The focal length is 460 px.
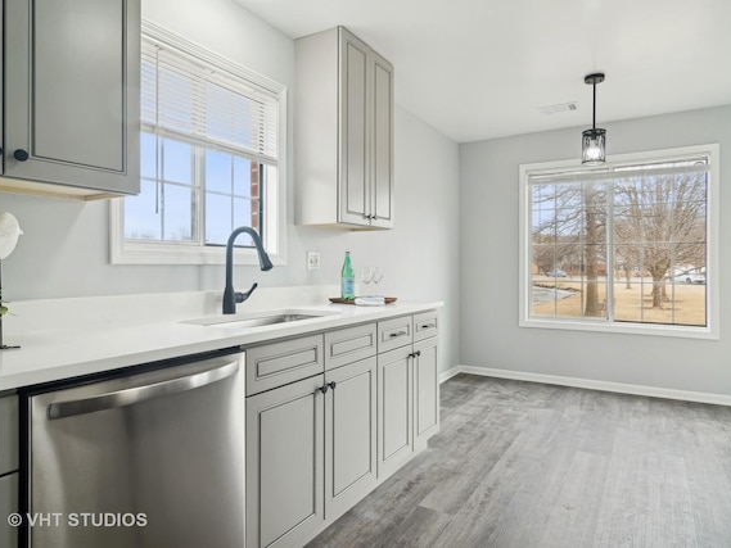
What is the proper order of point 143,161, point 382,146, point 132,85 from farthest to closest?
1. point 382,146
2. point 143,161
3. point 132,85

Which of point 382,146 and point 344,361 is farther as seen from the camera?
point 382,146

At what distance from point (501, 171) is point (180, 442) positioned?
4.41m

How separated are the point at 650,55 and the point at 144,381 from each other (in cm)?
349

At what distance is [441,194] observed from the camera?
4.81m

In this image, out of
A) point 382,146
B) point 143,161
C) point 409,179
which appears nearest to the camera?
point 143,161

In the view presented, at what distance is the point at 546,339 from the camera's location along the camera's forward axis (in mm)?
4750

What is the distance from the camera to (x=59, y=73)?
1452 mm

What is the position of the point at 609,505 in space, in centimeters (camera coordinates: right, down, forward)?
(124, 117, 232)

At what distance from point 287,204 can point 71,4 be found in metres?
1.44

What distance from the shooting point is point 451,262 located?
5.05 m

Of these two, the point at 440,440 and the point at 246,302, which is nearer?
the point at 246,302

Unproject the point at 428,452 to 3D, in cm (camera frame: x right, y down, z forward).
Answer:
(41, 114, 296)

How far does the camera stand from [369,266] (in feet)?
11.8

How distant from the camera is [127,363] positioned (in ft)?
4.10

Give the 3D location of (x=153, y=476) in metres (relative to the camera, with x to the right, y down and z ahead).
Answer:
(-0.60, 0.58, 1.34)

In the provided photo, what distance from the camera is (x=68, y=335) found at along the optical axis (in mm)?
1609

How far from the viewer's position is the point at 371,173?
3015 millimetres

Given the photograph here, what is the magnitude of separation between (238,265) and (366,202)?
37.4 inches

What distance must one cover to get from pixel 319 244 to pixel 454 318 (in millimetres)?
2541

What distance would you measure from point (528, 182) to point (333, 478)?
12.6 ft

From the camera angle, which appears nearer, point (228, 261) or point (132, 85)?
point (132, 85)

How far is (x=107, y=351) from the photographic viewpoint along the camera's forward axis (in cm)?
129
